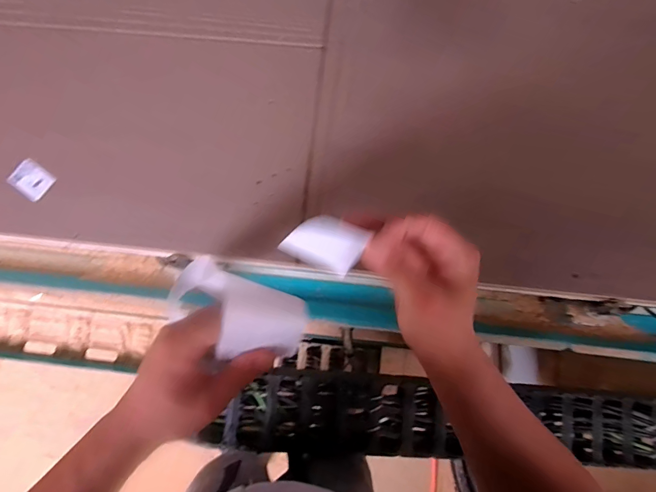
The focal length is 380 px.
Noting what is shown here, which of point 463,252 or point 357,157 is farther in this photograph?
point 357,157

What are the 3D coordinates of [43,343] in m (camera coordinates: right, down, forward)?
(-0.934, 0.321, 1.249)

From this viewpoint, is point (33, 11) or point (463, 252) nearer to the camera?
point (463, 252)

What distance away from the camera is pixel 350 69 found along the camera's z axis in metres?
0.60

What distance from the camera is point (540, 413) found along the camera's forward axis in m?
0.83

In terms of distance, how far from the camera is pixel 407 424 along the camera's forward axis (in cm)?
75.4

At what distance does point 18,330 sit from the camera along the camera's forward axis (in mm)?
1260

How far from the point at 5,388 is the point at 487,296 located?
5.719ft

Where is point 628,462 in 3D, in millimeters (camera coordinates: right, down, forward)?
(647, 468, 820)

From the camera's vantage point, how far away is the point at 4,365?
4.758 feet

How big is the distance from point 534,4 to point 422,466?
1.39 meters

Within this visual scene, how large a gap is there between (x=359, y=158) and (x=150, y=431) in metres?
0.48

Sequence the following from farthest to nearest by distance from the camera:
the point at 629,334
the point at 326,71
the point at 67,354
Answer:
the point at 67,354 > the point at 629,334 > the point at 326,71

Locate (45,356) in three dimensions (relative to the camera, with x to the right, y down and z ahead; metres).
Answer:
(-0.946, 0.369, 1.274)

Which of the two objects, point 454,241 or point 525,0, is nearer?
point 454,241

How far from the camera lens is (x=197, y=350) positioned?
27.9 centimetres

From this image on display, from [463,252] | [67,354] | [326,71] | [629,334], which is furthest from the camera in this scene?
[67,354]

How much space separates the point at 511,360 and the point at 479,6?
91.4cm

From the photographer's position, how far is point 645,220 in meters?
0.67

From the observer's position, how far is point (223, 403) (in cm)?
28.6

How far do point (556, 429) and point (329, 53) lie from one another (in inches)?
34.84

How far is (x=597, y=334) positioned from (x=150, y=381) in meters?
0.76

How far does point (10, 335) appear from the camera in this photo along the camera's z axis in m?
1.24
